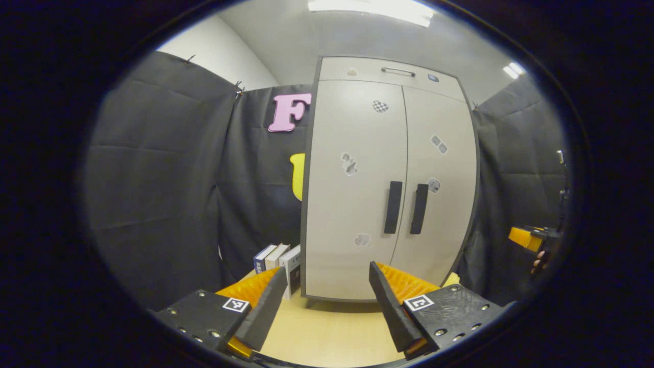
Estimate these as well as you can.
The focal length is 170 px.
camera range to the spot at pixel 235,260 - 39.9 in.
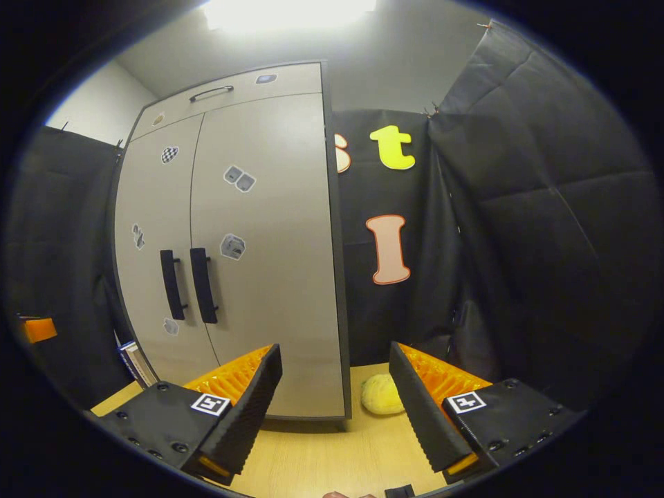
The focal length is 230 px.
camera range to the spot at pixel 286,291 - 13.5 in.
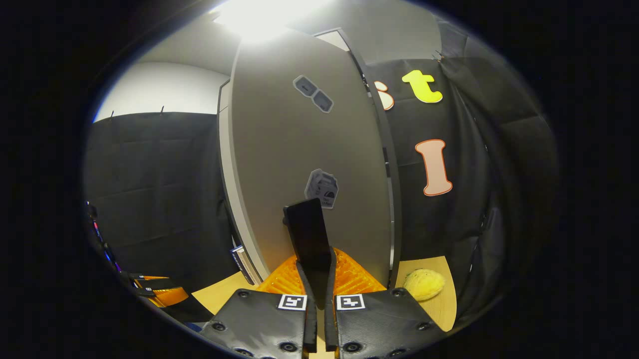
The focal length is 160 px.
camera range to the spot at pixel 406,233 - 6.9 in.
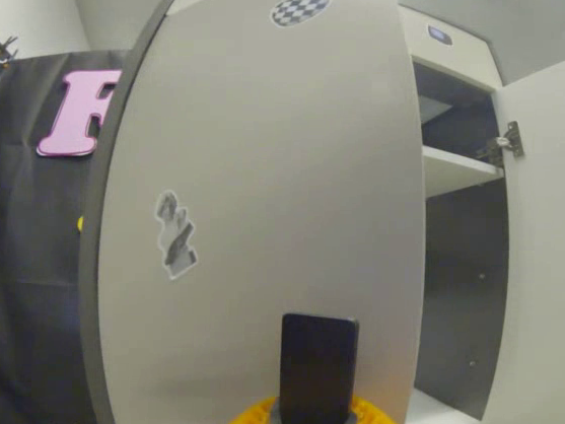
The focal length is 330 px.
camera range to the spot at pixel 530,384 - 10.0 in.
